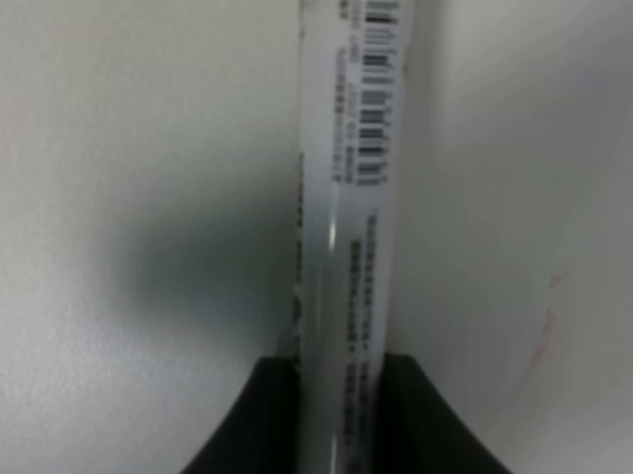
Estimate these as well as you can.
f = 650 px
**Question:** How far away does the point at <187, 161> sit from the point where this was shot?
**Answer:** 118 millimetres

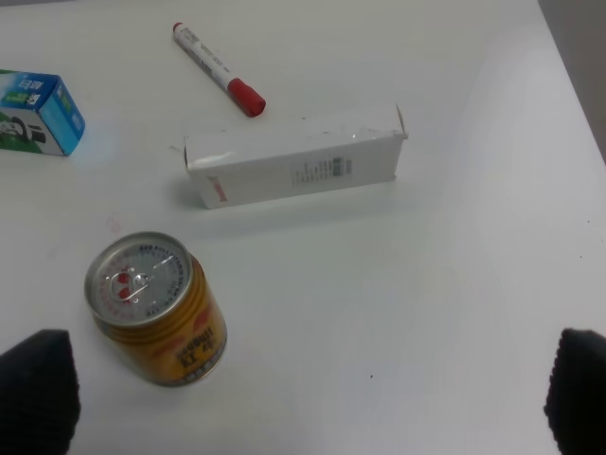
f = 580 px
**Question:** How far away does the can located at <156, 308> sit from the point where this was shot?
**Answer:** 310 millimetres

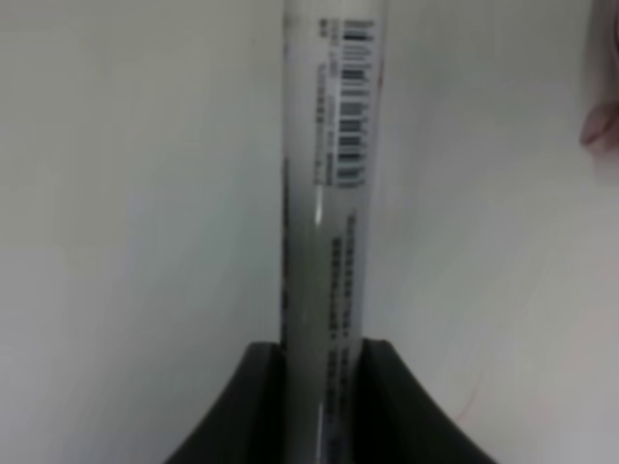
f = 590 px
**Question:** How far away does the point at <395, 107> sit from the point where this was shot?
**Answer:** 243 millimetres

